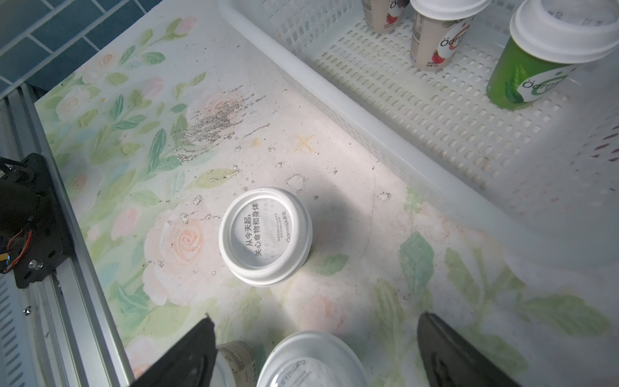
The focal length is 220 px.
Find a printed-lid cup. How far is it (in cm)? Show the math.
Location: (266, 236)
Edge pixels: (225, 263), (305, 207)
Apparent size = sqrt((305 - 225)**2 + (263 - 207)**2) = 98 px
True size ~ 6.9 cm
Depth = focal length * true size / apparent size = 220 * 6.9 / 98 = 15.5 cm
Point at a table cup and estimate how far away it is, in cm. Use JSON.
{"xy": [311, 363], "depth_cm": 13.0}
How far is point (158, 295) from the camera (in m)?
0.241
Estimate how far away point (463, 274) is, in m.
0.195
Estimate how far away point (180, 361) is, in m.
0.071
